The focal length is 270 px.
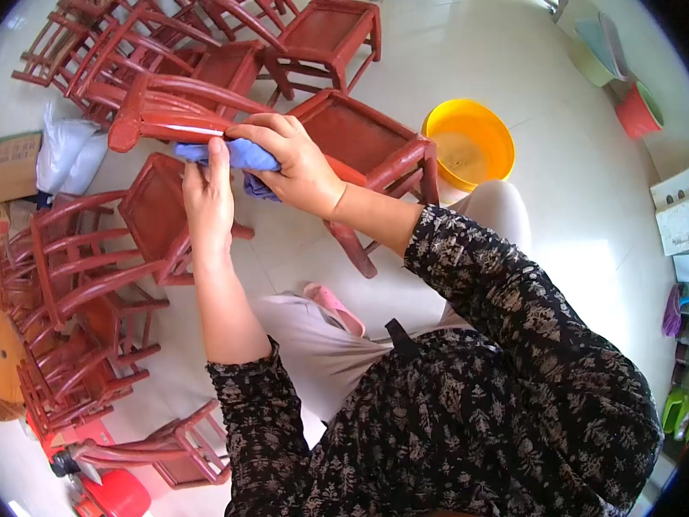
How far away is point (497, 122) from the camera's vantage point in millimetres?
564

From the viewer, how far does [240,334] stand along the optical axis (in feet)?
0.91

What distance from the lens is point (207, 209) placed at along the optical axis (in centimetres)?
23.2

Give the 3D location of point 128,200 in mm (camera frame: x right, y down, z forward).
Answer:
(-735, -203, 671)

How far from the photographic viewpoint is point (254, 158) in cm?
23.8

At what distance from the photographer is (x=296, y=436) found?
0.26m

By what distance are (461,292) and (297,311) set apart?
0.31 meters

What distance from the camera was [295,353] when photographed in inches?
15.77

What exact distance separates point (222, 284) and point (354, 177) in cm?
26.2

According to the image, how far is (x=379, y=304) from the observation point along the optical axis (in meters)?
0.86

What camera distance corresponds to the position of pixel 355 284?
0.88m

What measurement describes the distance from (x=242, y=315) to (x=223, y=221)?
0.11m

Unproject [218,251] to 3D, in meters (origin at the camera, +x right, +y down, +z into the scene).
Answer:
(-0.129, -0.007, 0.251)

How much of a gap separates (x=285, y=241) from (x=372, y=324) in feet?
1.35

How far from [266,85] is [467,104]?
0.73 meters

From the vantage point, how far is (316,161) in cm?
26.8

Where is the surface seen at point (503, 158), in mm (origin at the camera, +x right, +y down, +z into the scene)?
(479, -297, 652)
